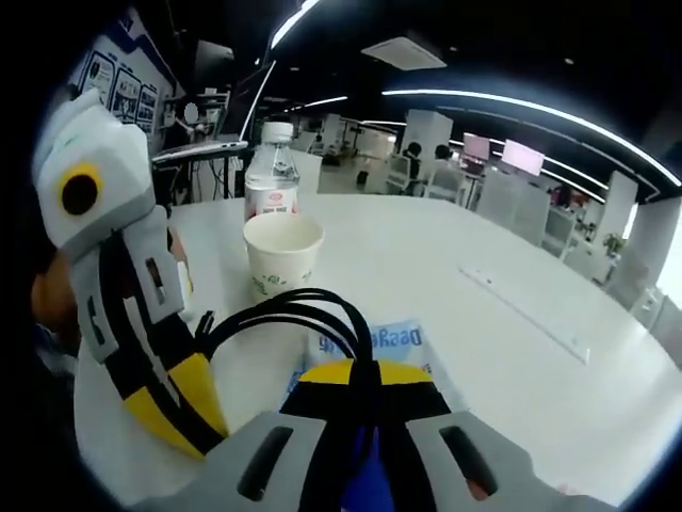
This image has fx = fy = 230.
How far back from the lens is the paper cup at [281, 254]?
Its depth is about 17.2 centimetres.
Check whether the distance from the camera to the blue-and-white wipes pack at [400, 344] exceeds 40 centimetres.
no
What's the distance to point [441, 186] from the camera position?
That's 268.5 centimetres.
